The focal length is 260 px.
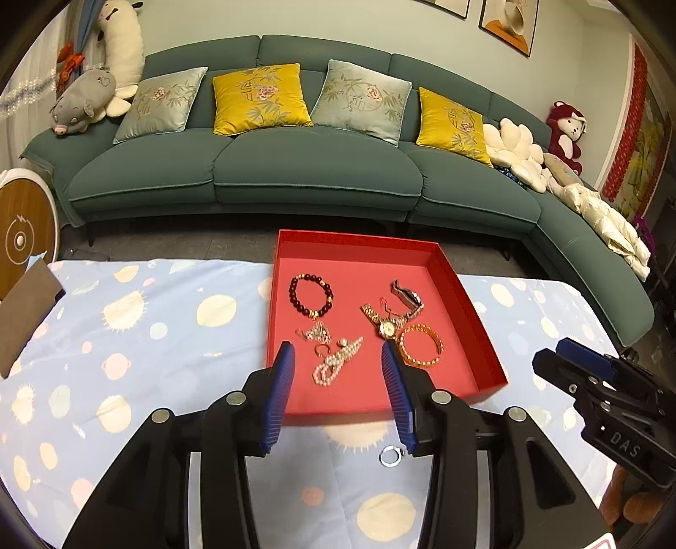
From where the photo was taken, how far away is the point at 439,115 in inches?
40.42

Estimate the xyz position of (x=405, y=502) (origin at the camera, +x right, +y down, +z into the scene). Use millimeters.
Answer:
(60, 198, 170)

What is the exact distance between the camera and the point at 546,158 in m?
1.236

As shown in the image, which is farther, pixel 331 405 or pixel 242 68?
pixel 242 68

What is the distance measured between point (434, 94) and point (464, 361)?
4.548 feet

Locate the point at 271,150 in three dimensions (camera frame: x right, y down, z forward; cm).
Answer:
(-22.2, -43.9, 76.3)

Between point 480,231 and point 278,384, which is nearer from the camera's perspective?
point 278,384

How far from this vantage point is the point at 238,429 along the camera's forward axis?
0.215 ft

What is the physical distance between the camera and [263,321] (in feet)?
0.957

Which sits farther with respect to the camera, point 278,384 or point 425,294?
point 425,294

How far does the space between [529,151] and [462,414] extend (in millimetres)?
1853

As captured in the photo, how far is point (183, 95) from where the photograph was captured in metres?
0.778

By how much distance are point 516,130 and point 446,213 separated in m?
0.977

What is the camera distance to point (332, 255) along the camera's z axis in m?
0.378

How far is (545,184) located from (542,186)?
0.171 meters

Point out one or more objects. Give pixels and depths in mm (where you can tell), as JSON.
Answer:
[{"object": "silver watch", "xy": [406, 296], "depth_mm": 345}, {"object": "red tray", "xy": [473, 313], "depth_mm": 291}, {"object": "silver ring", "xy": [391, 456]}, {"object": "pearl bracelet", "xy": [336, 363]}, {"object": "green sofa", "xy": [254, 169], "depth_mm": 723}, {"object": "gold watch", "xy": [380, 323], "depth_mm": 300}]

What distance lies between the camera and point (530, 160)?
1204mm

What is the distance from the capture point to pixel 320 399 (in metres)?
0.237
